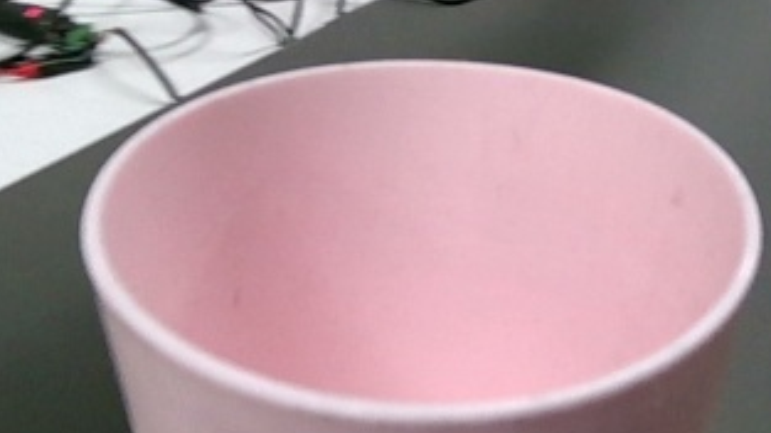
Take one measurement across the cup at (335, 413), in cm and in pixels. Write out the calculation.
Real span ≈ 5.5 cm
Edge pixels: (129, 413), (708, 413)
Apparent span = 708 − 129 = 579 px
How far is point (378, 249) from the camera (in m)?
0.139
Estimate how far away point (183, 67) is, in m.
0.699
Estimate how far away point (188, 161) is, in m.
0.117
